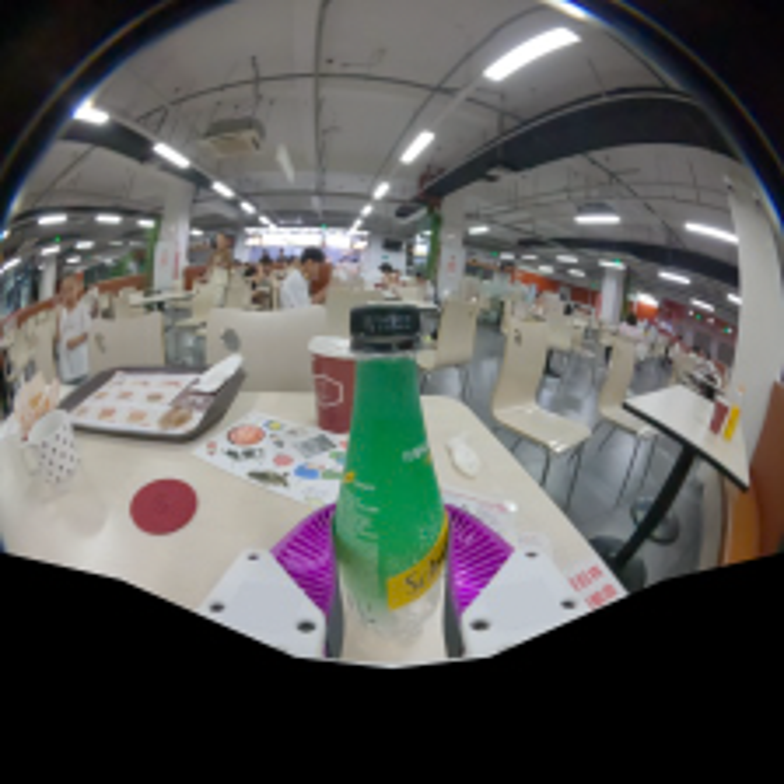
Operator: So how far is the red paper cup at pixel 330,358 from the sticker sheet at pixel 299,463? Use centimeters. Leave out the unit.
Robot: 14.2
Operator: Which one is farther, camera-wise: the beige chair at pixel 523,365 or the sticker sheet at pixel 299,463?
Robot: beige chair
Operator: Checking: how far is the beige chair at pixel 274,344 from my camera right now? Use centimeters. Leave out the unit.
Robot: 76.4
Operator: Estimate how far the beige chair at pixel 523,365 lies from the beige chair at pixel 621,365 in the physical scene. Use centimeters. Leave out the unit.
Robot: 81.0
